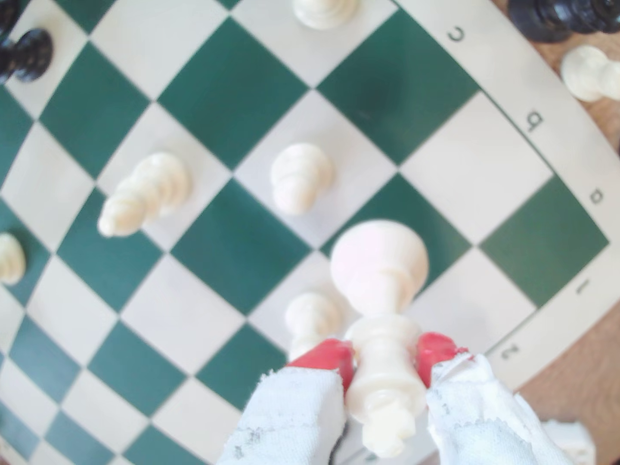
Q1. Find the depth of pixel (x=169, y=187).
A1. ~0.158 metres

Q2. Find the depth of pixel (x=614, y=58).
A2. ~0.142 metres

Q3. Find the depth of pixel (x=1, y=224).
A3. ~0.178 metres

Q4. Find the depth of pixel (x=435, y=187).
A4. ~0.162 metres

